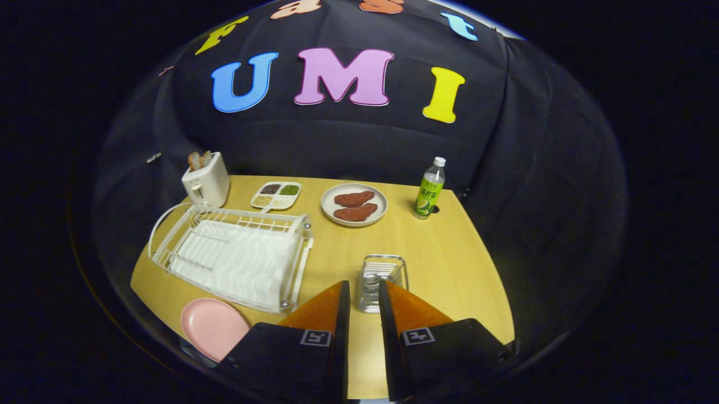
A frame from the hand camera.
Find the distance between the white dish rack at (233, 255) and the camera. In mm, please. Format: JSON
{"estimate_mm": 353}
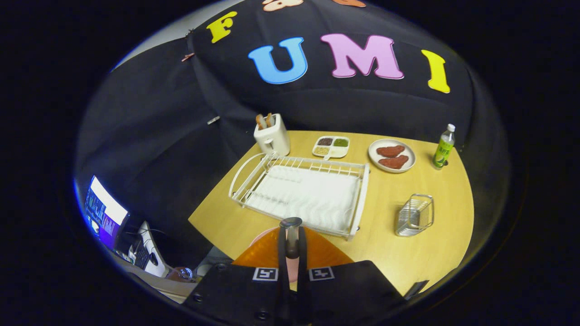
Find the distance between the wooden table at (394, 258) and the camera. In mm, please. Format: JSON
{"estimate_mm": 240}
